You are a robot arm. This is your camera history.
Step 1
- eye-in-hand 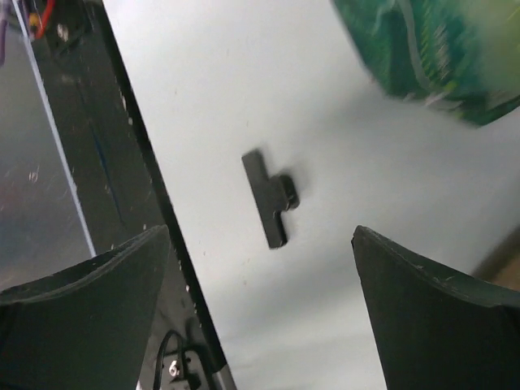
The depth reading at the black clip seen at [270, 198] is 31.4 cm.
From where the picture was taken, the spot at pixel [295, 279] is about 32.1 cm away.
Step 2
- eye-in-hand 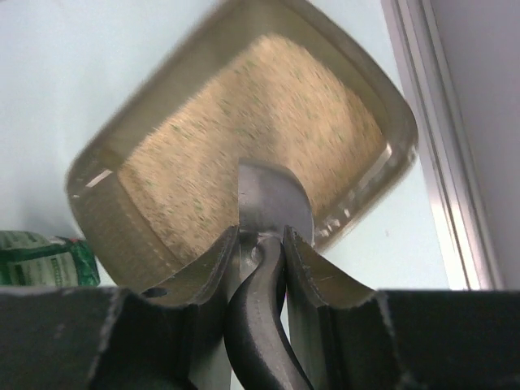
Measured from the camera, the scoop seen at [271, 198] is 16.4 cm away.
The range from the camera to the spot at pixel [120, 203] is 34.9 cm.
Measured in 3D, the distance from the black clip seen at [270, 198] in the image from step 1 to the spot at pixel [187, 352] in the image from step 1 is 21.0 cm.
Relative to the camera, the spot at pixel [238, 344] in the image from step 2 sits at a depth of 8.3 cm.
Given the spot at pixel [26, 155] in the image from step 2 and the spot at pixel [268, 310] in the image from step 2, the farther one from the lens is the spot at pixel [26, 155] in the image from step 2.
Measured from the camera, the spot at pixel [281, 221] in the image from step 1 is 32.0 cm away.
